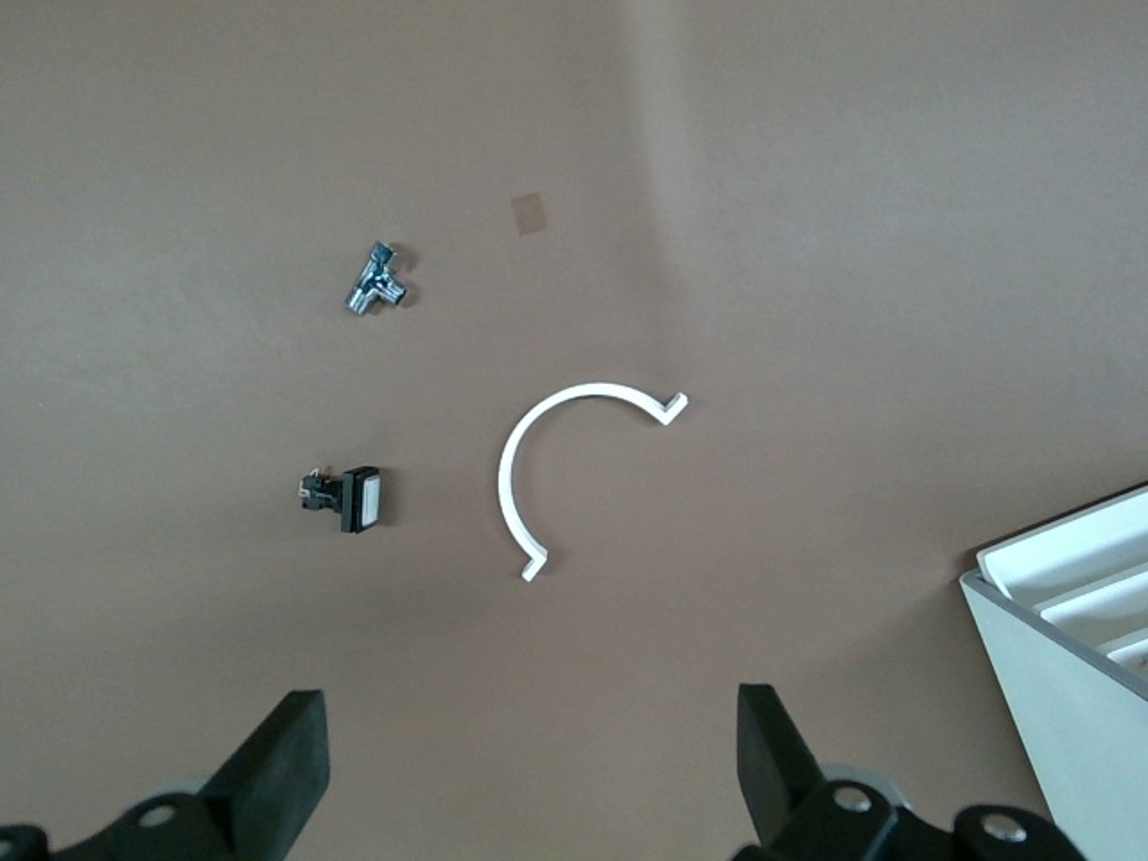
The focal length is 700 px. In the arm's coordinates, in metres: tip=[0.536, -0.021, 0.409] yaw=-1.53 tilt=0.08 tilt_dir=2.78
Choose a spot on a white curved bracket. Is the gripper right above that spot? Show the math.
White curved bracket: at (668, 411)
Going straight down, the gripper lands at: (582, 432)
Gap right in the picture ≈ 0.069 m
Gap up in the picture ≈ 0.019 m
Picture right, in the arm's axes = (cos(yaw), sin(yaw)) = (cos(-1.53), sin(-1.53)) = (0.041, -0.999)
Picture up, in the arm's axes = (-sin(yaw), cos(yaw)) = (0.999, 0.041)
Move = gap right × picture right + gap up × picture up = 0.069 × (0.041, -0.999) + 0.019 × (0.999, 0.041) = (0.022, -0.068) m
New position = tip + move = (0.536, -0.021) + (0.022, -0.068) = (0.558, -0.089) m
Length of the move = √(0.022² + (-0.068)²) = 0.071 m
Lined up (within 0.02 m)? 0.071 ≥ 0.02, so no
